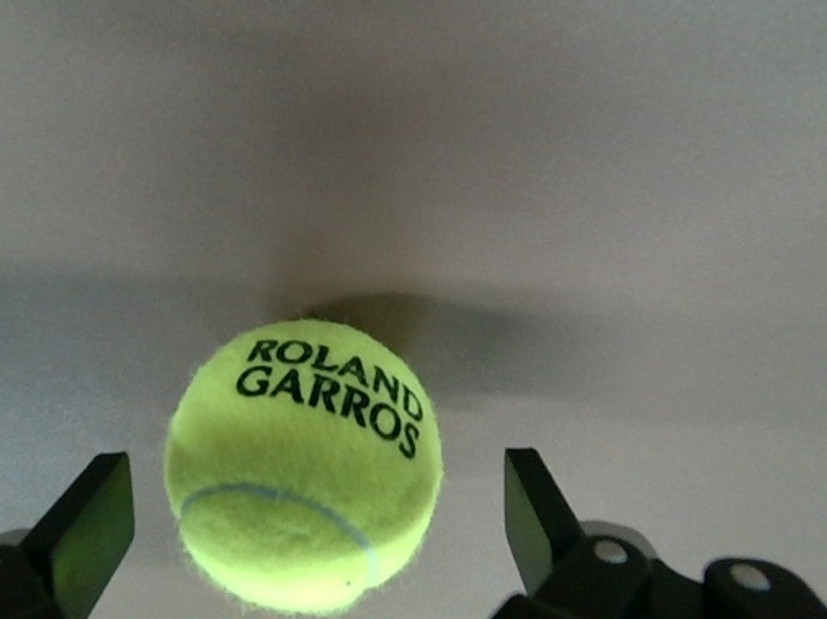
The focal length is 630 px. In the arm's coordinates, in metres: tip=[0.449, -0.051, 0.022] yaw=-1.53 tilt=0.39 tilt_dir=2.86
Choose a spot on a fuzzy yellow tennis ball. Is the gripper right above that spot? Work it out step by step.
Fuzzy yellow tennis ball: at (303, 461)
Going straight down, the gripper lands at: (318, 461)
Error right in the image: about 0.003 m
Error up in the image: about 0.029 m
Image right, in the arm's axes = (cos(yaw), sin(yaw)) = (cos(-1.53), sin(-1.53)) = (0.041, -0.999)
Image up, in the arm's axes = (-sin(yaw), cos(yaw)) = (0.999, 0.041)
Move = error right * image right + error up * image up = 0.003 * (0.041, -0.999) + 0.029 * (0.999, 0.041) = (0.029, -0.002) m
Target = tip + move = (0.449, -0.051) + (0.029, -0.002) = (0.478, -0.053) m
Length of the move = sqrt(0.029^2 + (-0.002)^2) = 0.029 m
Lined up (within 0.02 m)? 0.029 >= 0.02, so no
